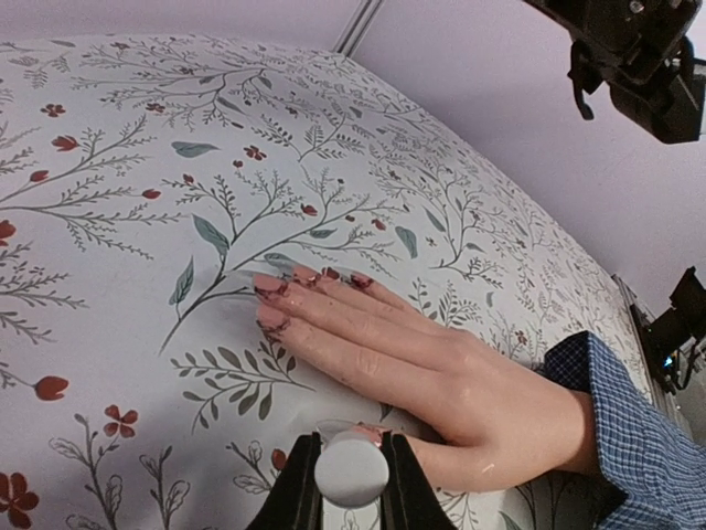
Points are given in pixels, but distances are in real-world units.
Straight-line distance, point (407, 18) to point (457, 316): 0.667 meters.
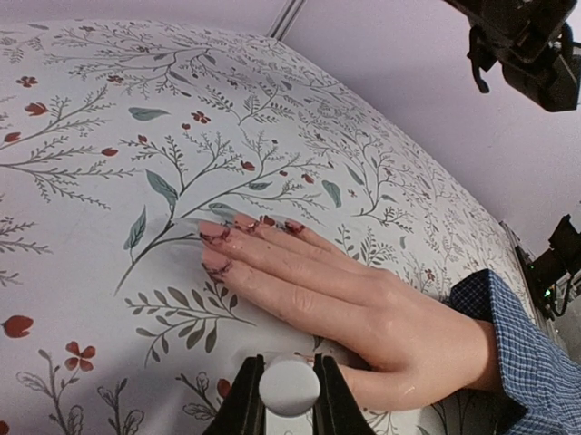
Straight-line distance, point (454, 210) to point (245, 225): 0.392 meters.
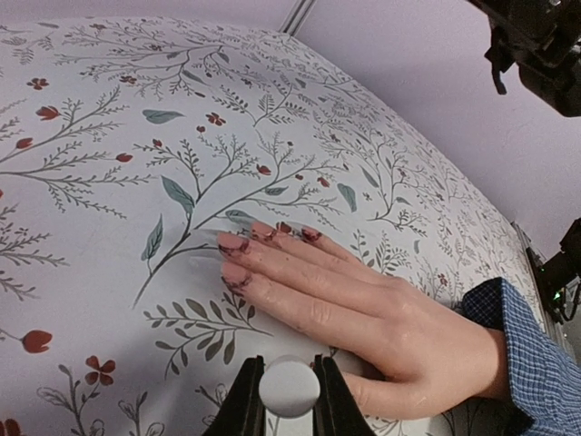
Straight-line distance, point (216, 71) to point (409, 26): 0.517 meters.
